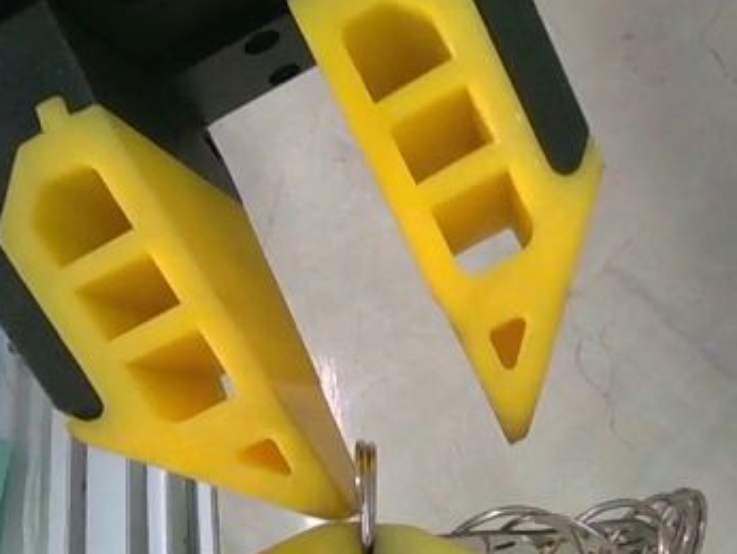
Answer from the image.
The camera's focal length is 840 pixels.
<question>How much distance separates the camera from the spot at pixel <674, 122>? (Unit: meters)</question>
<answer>Approximately 0.324 meters.</answer>
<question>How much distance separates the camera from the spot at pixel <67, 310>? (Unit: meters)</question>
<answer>Approximately 0.102 meters.</answer>
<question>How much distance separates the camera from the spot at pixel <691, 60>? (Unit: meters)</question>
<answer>Approximately 0.331 meters.</answer>
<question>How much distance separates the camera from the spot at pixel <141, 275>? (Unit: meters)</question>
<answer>Approximately 0.104 meters.</answer>
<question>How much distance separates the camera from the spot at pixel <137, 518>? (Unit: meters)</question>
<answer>Approximately 0.340 meters.</answer>
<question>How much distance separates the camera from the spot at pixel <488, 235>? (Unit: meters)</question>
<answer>Approximately 0.112 meters.</answer>
